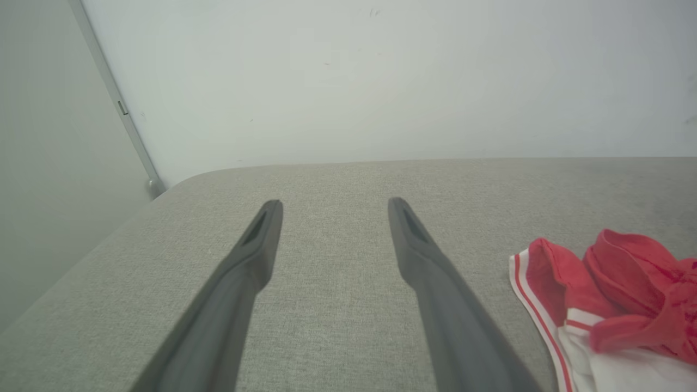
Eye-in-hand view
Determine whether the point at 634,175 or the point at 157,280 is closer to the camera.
The point at 157,280

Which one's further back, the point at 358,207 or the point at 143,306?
The point at 358,207

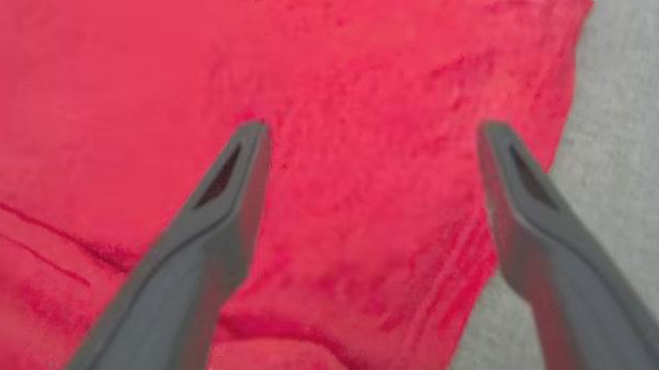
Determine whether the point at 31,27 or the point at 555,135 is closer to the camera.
The point at 555,135

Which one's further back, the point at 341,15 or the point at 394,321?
The point at 341,15

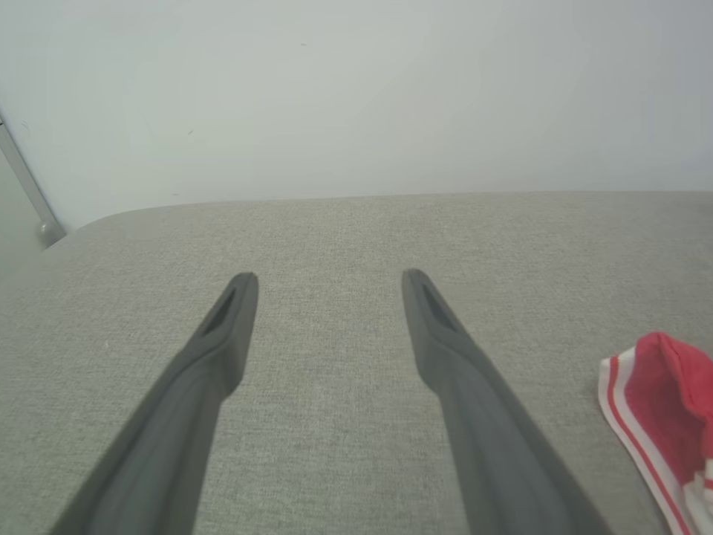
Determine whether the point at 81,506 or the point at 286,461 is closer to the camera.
The point at 81,506

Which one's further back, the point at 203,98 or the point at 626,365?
The point at 203,98

